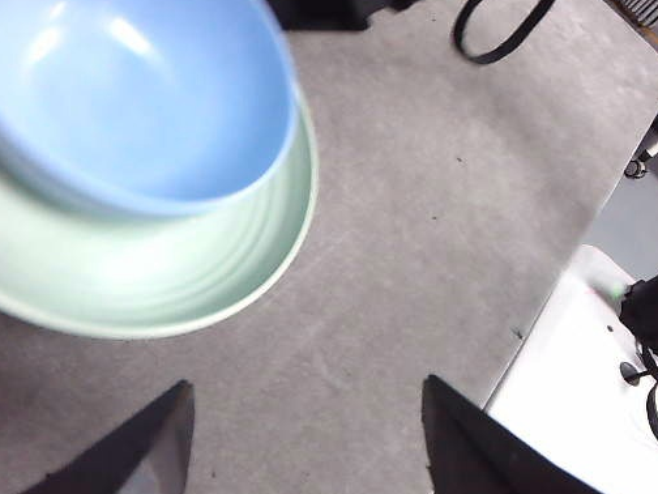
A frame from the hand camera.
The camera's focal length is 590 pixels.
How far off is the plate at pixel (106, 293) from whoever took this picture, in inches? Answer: Its depth is about 10.9 in.
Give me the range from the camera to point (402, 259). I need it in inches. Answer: The depth is 16.8 in.
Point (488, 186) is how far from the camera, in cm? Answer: The depth is 52.0 cm.
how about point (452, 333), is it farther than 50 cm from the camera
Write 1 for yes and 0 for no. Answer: 0
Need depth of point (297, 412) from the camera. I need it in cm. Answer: Its depth is about 32.9 cm.
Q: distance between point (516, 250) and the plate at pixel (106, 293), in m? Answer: The distance is about 0.336 m.
